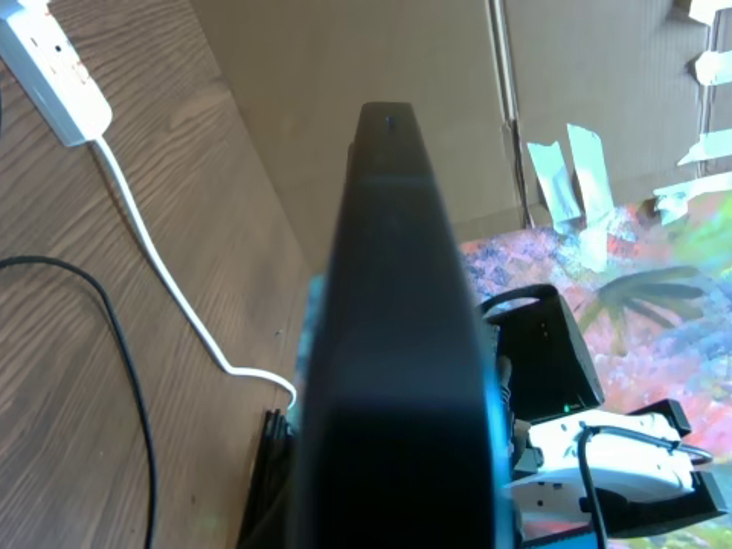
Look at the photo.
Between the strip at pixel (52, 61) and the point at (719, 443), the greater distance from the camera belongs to the point at (719, 443).
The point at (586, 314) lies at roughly 1.113 m from the camera.
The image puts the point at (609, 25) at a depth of 0.757 m.
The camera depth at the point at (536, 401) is 0.241 m.
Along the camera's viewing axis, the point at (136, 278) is 0.469 m out.
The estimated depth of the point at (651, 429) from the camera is 0.419 m.
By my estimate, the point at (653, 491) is 0.418 m from the camera.
